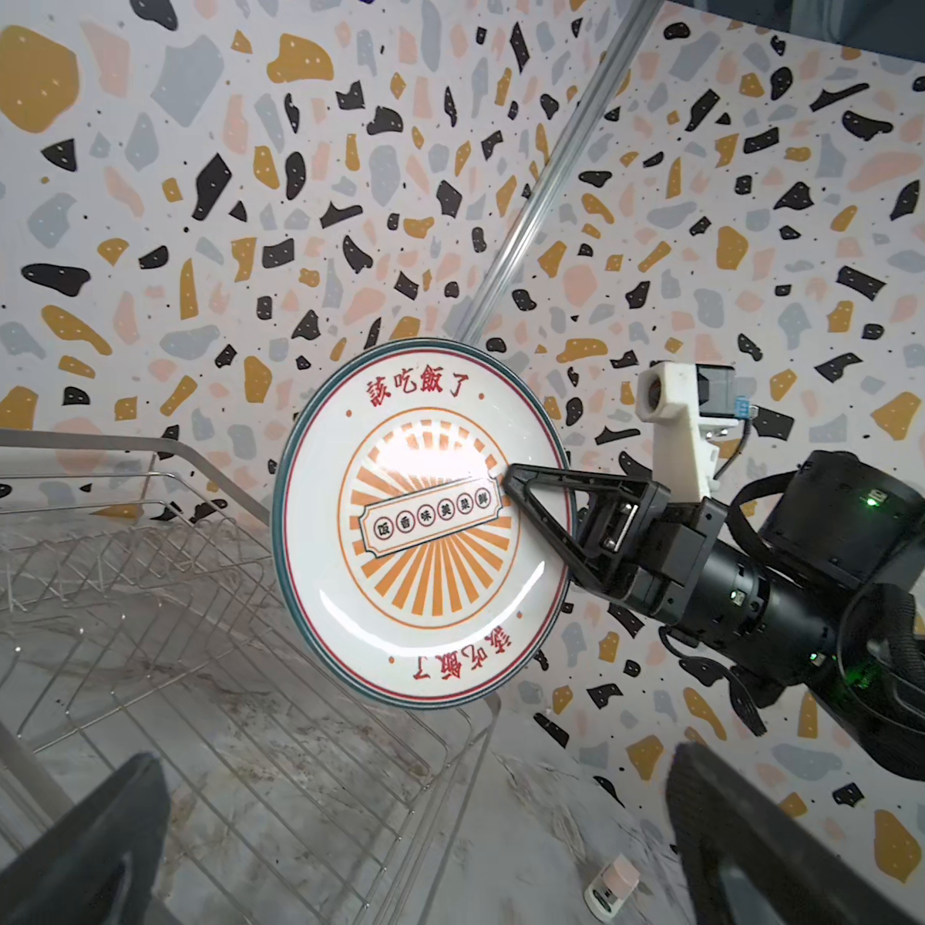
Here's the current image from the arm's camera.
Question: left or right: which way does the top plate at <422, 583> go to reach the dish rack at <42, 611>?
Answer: Left.

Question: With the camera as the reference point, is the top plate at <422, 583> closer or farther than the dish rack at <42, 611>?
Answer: Closer.

